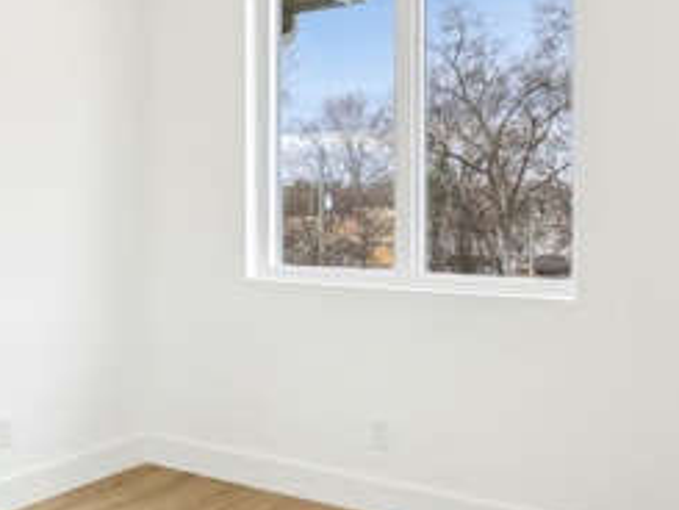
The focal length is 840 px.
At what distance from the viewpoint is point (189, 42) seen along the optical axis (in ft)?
13.0

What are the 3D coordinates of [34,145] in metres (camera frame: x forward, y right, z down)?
(3.54, -1.33, -0.48)

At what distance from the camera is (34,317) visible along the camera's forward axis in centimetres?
358

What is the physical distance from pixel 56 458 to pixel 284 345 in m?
1.12

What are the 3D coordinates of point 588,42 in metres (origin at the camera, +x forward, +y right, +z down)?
(3.05, 0.88, -0.76)

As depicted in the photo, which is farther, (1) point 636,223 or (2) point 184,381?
(2) point 184,381

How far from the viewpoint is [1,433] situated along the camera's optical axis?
344cm

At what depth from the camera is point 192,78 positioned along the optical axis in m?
3.95

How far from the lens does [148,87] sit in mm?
4080

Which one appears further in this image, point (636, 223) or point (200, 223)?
point (200, 223)

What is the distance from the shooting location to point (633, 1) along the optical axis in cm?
295

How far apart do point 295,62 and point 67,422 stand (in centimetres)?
195

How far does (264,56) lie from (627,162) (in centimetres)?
173

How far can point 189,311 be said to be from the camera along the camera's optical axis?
159 inches

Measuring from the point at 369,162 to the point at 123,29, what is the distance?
1.38 m

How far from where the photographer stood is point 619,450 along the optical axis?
3055 mm

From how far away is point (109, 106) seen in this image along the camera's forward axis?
3897 millimetres

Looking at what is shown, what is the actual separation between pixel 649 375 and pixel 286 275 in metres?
1.64

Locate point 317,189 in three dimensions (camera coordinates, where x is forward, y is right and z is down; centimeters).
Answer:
(386, -11, -31)

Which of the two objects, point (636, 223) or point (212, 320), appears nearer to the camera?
point (636, 223)

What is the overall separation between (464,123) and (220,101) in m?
1.16
